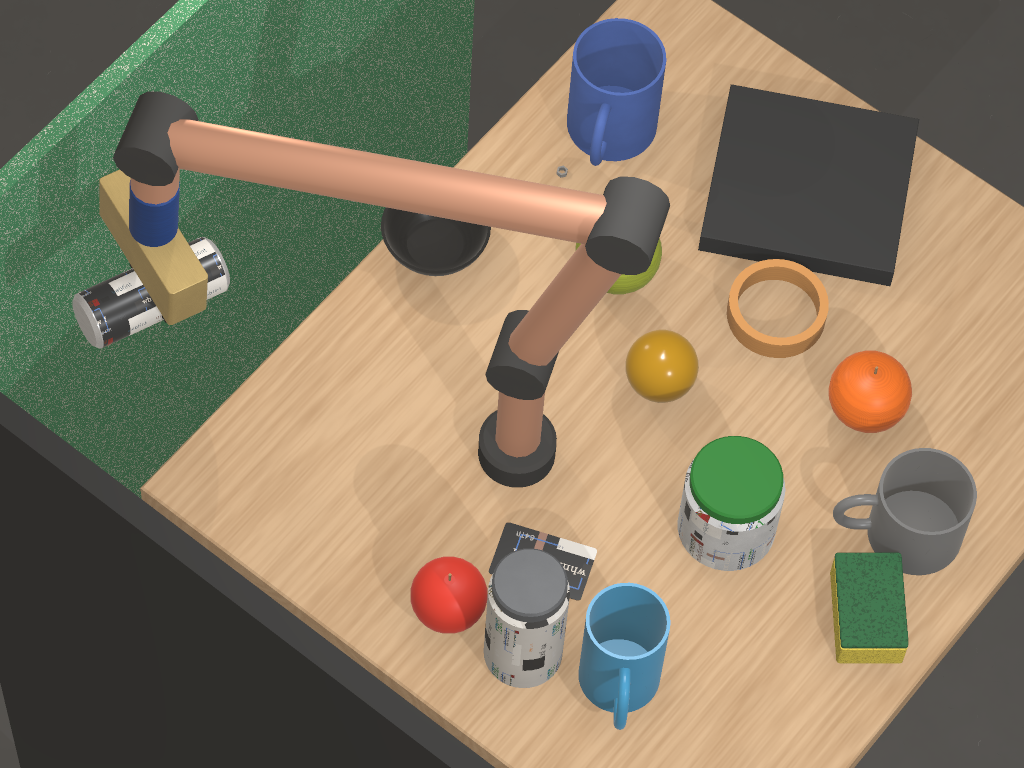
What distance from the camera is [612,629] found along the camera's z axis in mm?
2902

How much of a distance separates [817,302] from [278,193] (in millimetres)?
659

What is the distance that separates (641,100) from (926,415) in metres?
0.393

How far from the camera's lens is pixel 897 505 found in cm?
299.7

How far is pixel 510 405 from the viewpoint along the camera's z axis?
2.892 meters

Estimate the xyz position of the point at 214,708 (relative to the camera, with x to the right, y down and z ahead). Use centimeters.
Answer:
(-23.5, 25.7, 263.3)

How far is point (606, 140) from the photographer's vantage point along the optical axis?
3.138 m

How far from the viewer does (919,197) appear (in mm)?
3162

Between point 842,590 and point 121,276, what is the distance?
0.692 m

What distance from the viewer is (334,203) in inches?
142.16

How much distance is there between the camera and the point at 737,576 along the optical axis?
9.714 ft

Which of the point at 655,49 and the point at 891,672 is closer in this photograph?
the point at 891,672

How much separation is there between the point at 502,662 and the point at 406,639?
10.3 cm

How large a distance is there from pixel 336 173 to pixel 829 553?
0.614 metres

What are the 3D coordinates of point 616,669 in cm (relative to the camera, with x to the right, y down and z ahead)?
(8.8, 24.1, 281.4)

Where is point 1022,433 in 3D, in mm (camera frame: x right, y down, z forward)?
(467, 45, 3042)

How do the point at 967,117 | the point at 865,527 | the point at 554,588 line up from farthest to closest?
the point at 967,117
the point at 865,527
the point at 554,588

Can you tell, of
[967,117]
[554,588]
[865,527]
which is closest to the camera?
[554,588]

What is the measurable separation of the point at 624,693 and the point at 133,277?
57.1 cm

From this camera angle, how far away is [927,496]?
9.851 ft

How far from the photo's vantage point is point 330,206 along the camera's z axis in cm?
360.6

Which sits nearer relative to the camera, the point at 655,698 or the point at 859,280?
the point at 655,698
